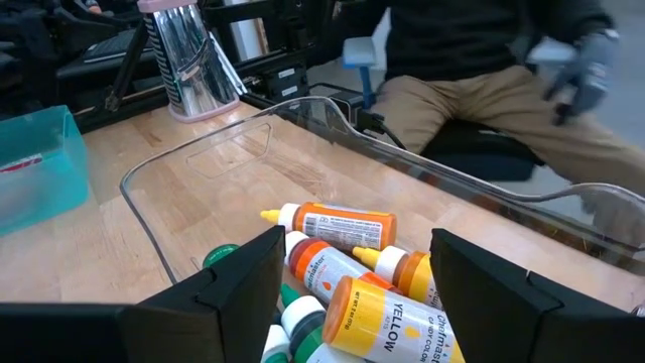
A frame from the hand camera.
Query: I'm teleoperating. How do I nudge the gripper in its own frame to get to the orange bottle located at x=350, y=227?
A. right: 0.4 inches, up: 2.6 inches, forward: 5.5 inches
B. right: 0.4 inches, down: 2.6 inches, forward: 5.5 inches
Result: B. right: 0.4 inches, down: 2.6 inches, forward: 5.5 inches
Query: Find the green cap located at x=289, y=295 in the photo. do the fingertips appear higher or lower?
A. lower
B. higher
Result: B. higher
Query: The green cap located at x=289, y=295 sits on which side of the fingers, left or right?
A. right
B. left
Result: B. left
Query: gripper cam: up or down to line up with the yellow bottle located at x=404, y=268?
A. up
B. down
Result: B. down
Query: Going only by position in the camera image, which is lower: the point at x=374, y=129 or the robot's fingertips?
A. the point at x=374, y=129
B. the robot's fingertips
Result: B. the robot's fingertips
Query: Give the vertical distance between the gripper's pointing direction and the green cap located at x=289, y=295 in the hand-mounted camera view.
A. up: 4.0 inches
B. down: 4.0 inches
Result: B. down: 4.0 inches
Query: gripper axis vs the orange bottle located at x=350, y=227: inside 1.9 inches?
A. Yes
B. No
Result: B. No
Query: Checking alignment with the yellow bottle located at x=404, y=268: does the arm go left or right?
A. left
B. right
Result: B. right
